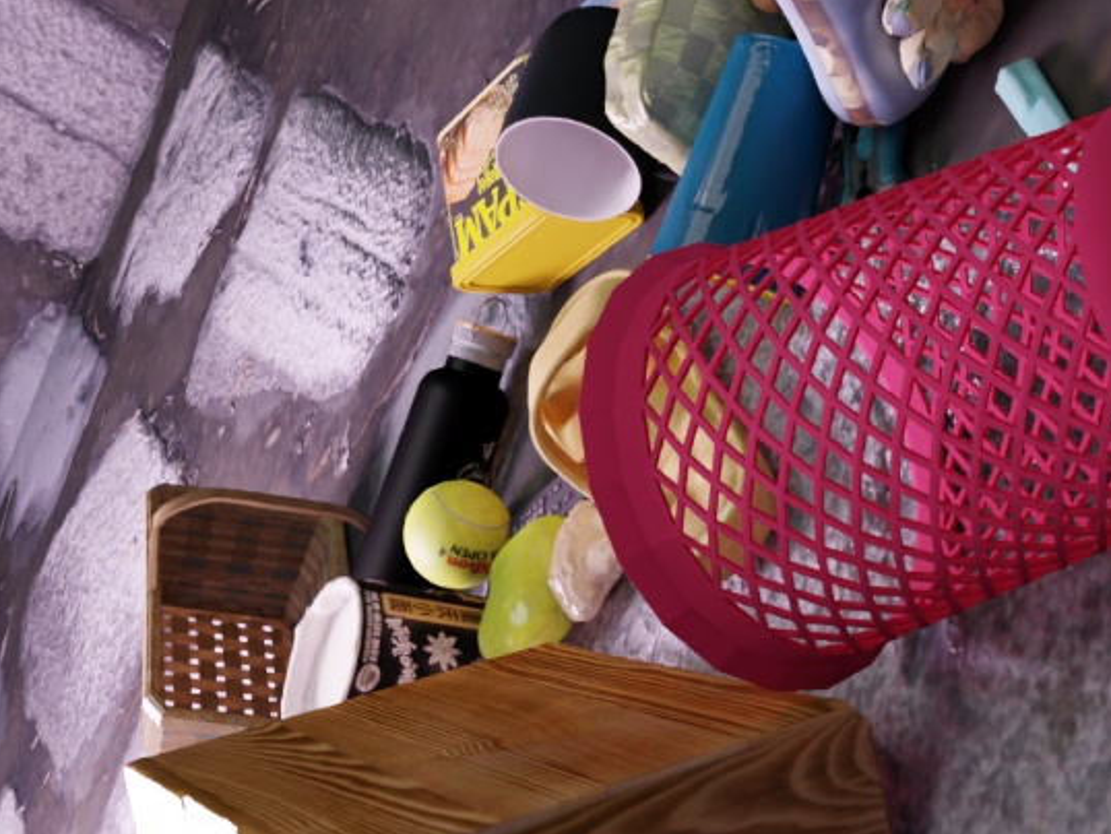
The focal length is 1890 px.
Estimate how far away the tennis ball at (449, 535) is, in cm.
114.8
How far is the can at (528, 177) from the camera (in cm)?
117.6
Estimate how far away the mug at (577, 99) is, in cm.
107.1
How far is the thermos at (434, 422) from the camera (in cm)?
121.6
